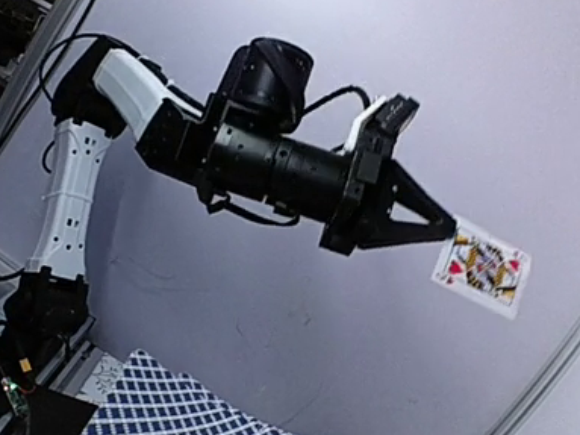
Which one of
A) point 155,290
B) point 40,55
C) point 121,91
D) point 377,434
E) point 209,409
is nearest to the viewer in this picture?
point 209,409

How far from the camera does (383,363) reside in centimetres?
83.7

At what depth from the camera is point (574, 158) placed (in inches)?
30.53

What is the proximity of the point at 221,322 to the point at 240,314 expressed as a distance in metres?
0.033

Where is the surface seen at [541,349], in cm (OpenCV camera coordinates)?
(45.7, 23.8, 84.3)

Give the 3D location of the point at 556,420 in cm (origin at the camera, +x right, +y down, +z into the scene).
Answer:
(46.9, 35.4, 77.6)

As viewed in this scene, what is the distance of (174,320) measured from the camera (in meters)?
0.814

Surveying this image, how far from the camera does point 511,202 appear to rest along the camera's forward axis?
0.788 metres

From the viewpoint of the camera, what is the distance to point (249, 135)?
1.300ft

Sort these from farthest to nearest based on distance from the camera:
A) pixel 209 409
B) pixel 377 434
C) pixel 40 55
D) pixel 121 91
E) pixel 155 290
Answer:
pixel 377 434 > pixel 155 290 > pixel 40 55 > pixel 121 91 > pixel 209 409

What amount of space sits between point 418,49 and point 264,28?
23.4cm

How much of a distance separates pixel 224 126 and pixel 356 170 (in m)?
0.108

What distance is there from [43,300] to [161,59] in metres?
0.397

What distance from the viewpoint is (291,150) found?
396 millimetres

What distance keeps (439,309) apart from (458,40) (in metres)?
0.432

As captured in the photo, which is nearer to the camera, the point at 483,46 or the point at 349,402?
the point at 483,46

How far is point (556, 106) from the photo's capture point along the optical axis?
2.485 ft

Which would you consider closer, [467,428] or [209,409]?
[209,409]

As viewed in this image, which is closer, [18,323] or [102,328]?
[18,323]

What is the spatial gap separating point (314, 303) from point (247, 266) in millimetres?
122

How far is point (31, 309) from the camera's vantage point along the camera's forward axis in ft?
1.709

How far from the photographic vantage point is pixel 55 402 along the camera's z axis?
0.555 meters

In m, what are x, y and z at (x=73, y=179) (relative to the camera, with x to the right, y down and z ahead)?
(-0.256, -0.045, 0.574)
